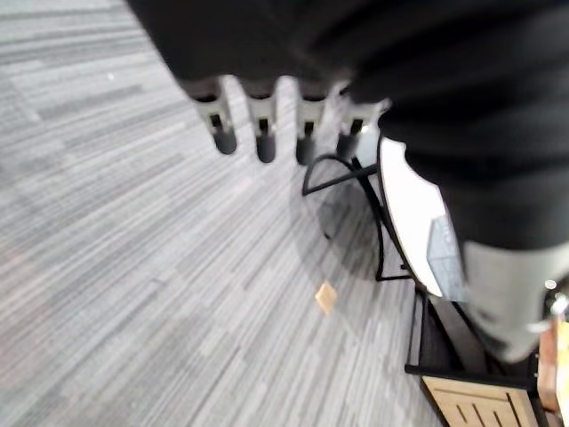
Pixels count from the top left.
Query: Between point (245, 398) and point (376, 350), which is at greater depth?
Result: point (376, 350)
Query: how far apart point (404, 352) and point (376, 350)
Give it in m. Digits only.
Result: 0.3
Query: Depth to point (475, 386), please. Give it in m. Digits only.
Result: 1.3
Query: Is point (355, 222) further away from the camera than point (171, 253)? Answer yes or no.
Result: yes
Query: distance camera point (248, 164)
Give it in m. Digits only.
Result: 0.9
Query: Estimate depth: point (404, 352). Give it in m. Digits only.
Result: 1.5
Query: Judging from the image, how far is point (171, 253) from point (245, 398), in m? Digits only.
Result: 0.4
